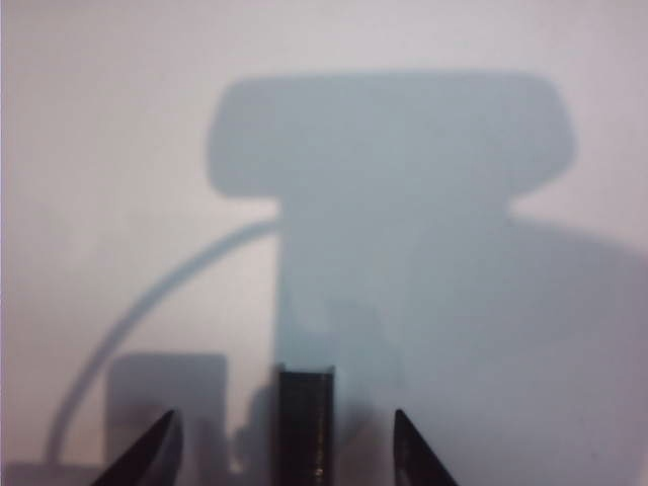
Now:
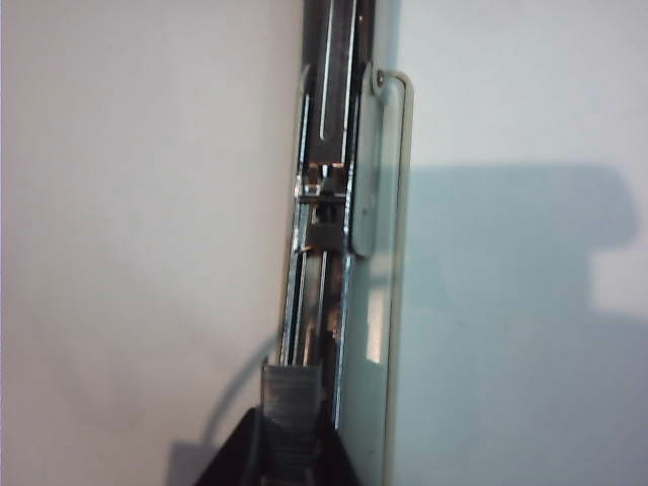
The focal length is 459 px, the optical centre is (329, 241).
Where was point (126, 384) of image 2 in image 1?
out of view
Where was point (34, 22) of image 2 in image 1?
out of view
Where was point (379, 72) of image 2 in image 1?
out of view
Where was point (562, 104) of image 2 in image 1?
out of view
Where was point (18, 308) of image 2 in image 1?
out of view
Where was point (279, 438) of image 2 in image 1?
moved
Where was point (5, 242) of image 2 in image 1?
out of view
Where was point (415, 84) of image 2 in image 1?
out of view
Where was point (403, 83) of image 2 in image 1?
out of view
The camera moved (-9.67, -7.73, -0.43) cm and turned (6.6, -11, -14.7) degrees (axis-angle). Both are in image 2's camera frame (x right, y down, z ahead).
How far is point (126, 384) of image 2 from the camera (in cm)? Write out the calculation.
Same point in image 1: out of view, so can't triangulate
Depth by eye ≈ 16.2 cm
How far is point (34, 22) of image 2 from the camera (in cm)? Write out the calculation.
Same point in image 1: out of view, so can't triangulate
Depth by eye ≈ 18.6 cm
